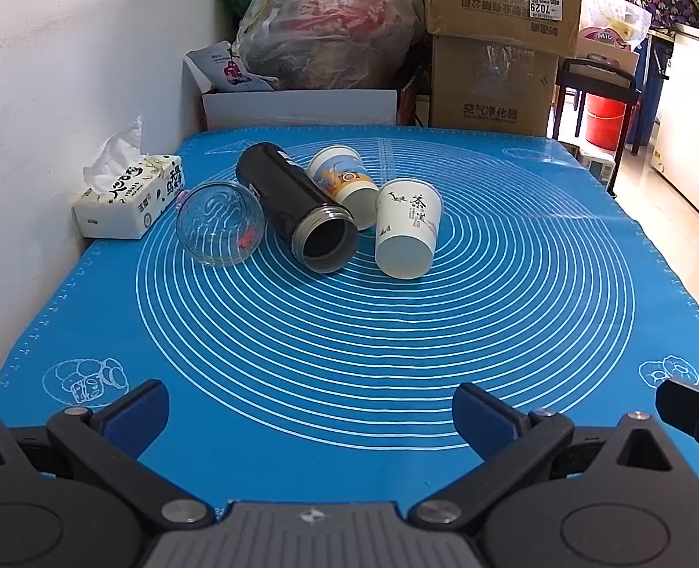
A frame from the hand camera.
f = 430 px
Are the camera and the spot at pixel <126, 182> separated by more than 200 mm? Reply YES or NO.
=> YES
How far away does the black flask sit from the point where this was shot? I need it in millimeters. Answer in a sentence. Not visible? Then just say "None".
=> I'd estimate 374 mm.
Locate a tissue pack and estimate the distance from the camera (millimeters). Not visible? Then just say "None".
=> <132, 198>, 408 mm
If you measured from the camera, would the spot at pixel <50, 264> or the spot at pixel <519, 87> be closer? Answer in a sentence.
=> The spot at pixel <50, 264> is closest.
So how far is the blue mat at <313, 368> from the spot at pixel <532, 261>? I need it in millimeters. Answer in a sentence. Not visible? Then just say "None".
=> They're about 245 mm apart.
